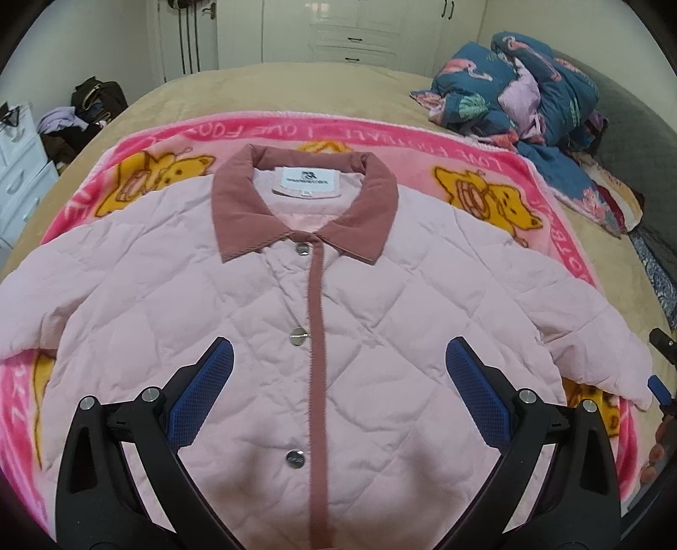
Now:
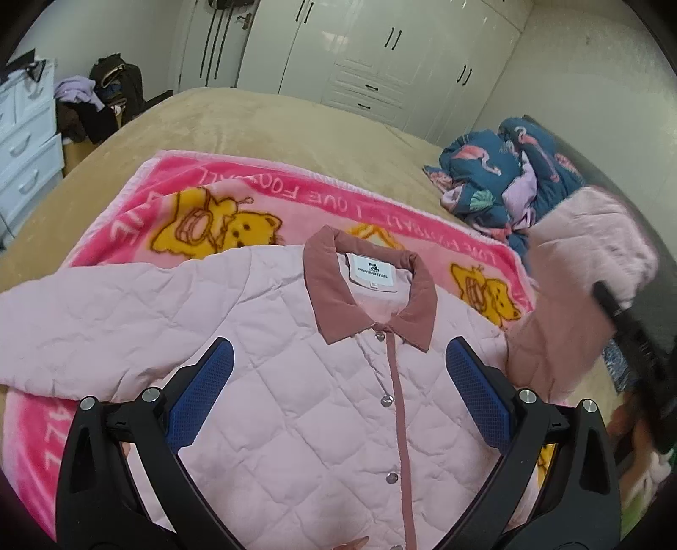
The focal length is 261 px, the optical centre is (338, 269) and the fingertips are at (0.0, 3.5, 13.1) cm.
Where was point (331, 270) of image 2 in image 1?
[240, 181]
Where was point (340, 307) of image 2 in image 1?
[246, 219]
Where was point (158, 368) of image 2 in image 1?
[66, 306]
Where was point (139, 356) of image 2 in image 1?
[58, 299]
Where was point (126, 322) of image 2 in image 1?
[60, 275]
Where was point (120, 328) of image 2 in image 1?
[56, 281]
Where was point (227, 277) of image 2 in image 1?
[139, 215]
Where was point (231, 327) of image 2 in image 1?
[130, 259]
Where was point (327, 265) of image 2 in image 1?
[236, 178]
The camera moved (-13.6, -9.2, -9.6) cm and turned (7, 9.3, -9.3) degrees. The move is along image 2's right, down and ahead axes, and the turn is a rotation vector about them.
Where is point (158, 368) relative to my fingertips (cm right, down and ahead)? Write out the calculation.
Match in image 1: (66, 306)
Lens distortion: too large to triangulate
Estimated depth ≈ 20.4 cm
Right of the camera ≈ -18.1 cm
Down from the camera ≈ 10.0 cm
From the fingertips = (right, down, depth) - fingertips = (-18.1, 10.0, 20.4) - (0.0, 3.5, 13.1) = (-18.1, 6.5, 7.3) cm
Is that point where the fingertips would close? no
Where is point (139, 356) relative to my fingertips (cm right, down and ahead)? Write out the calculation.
Match in image 1: (58, 299)
Lens distortion: too large to triangulate
Estimated depth ≈ 19.8 cm
Right of the camera ≈ -20.3 cm
Down from the camera ≈ 8.9 cm
From the fingertips = (right, down, depth) - fingertips = (-20.3, 8.9, 19.8) - (0.0, 3.5, 13.1) = (-20.3, 5.4, 6.7) cm
Is that point where the fingertips would close? no
